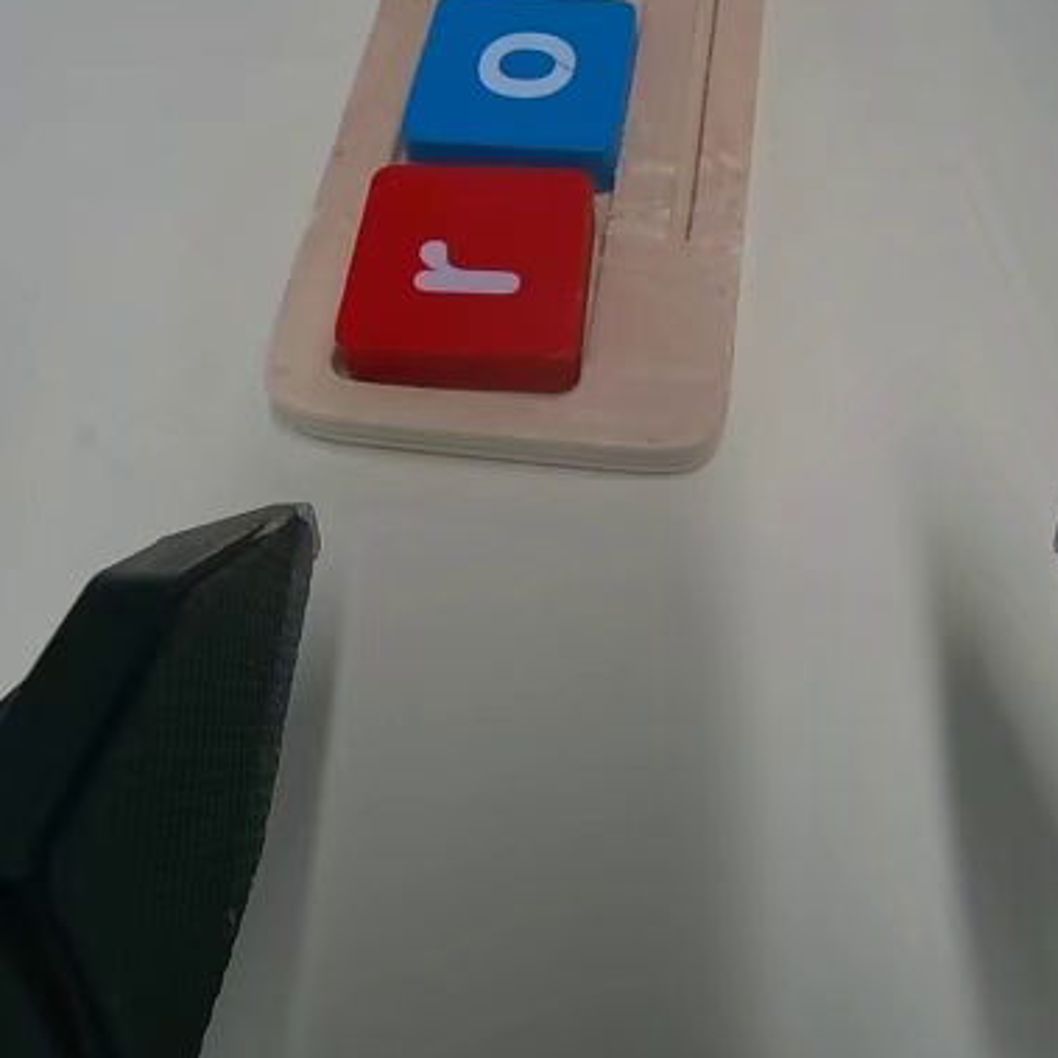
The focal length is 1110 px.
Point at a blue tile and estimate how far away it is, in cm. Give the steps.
Pixel: (526, 79)
Edges: (420, 68), (625, 96)
Size in the image = √((625 − 420)² + (96 − 68)²) = 207 px
Actual size ≈ 2.8 cm
Depth = focal length × actual size ÷ size in the image = 1110 × 2.8 ÷ 207 = 15.0 cm
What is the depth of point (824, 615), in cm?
11.9
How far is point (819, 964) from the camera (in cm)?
10.4
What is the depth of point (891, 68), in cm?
15.7
